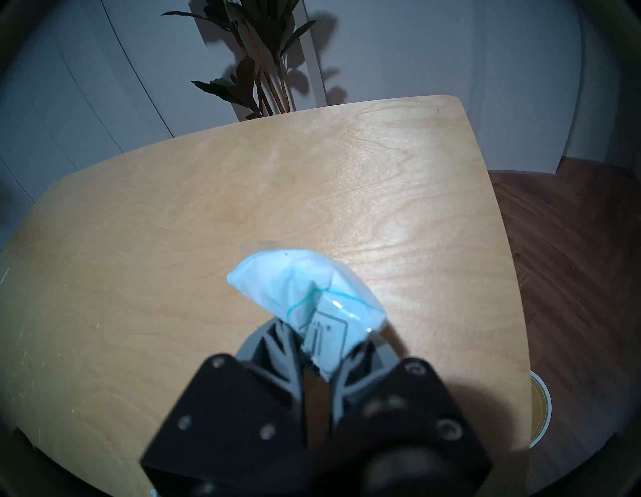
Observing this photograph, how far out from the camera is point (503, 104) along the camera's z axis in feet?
3.110

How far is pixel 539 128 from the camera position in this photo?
95.8 cm

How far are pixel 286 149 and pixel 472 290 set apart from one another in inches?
8.89

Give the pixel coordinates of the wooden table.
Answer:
(174,225)

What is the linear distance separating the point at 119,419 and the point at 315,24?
1.546 meters

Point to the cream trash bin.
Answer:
(541, 413)

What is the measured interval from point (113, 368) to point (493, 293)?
239 millimetres

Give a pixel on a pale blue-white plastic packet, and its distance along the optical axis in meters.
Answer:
(305,294), 0.096 meters

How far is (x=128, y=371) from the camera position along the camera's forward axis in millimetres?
138

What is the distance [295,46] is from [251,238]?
1.248 meters

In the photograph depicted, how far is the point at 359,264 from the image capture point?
0.147m

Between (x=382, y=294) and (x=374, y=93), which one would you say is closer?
(x=382, y=294)

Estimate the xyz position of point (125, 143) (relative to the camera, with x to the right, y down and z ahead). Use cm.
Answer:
(-154.1, -84.4, 171.8)

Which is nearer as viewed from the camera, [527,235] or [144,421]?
[144,421]

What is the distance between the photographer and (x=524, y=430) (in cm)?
7.4

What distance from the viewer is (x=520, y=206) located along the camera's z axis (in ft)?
3.340

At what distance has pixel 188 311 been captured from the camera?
0.517 ft

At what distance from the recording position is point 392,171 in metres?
0.194

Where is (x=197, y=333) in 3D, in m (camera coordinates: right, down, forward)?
(-0.074, 0.052, 0.144)

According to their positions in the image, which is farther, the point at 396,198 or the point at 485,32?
the point at 485,32
